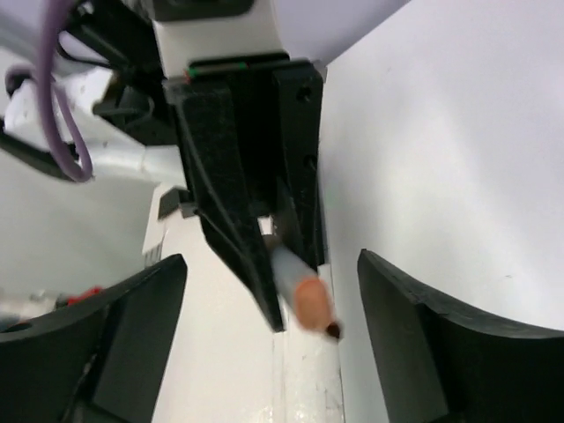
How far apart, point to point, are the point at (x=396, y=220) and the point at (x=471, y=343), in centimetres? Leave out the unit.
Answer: 35.2
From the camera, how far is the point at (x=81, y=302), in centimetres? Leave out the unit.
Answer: 9.3
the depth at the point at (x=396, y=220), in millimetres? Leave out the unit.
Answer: 399
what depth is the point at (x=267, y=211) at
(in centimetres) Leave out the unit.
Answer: 18.4
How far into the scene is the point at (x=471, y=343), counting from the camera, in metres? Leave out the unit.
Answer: 0.060
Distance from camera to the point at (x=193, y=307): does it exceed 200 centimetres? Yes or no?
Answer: no
